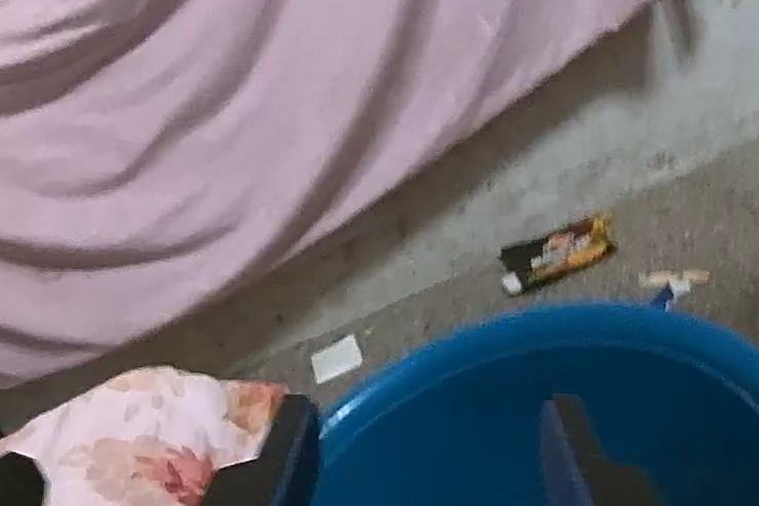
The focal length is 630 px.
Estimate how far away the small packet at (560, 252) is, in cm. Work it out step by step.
Actual size ≈ 21.1 cm
Opposite edges: (505, 273), (608, 235)
Size in pixels = √((608 − 505)² + (273 − 235)²) = 110 px
Depth = focal length × actual size / size in pixels = 630 × 21.1 / 110 = 120.8 cm
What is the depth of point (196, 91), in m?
0.965
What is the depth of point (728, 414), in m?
0.242
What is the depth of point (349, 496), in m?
0.313
